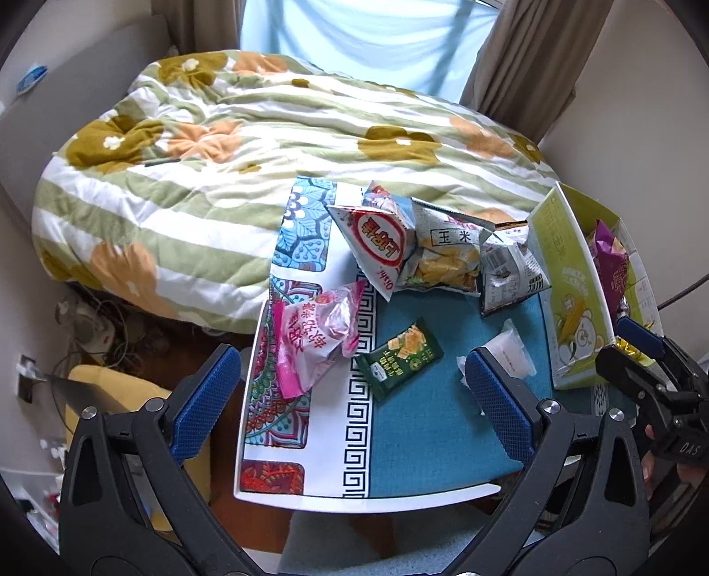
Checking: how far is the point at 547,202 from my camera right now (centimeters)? 37.1 cm
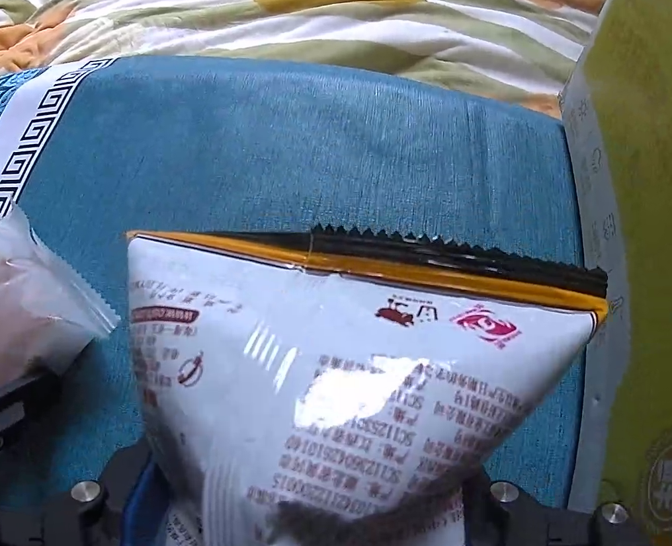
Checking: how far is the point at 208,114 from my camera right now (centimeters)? 17.7 cm
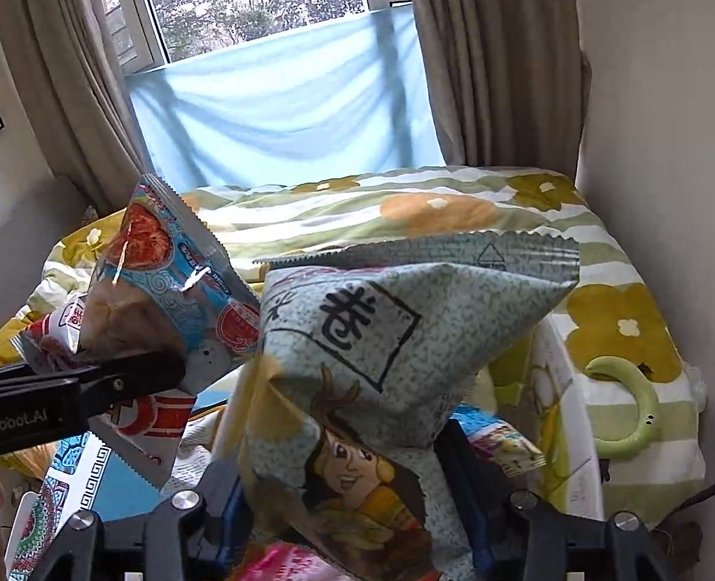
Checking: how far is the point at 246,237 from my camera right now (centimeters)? 101.9 cm
